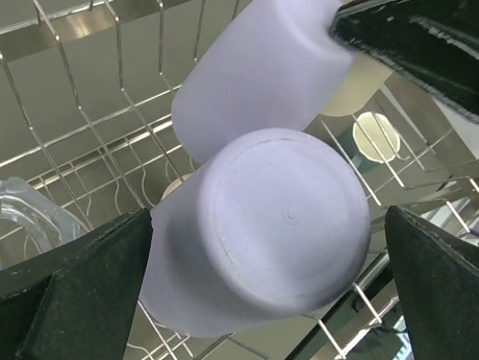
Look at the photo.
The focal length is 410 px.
pixel of the lavender tumbler	x=280, y=196
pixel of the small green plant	not in view
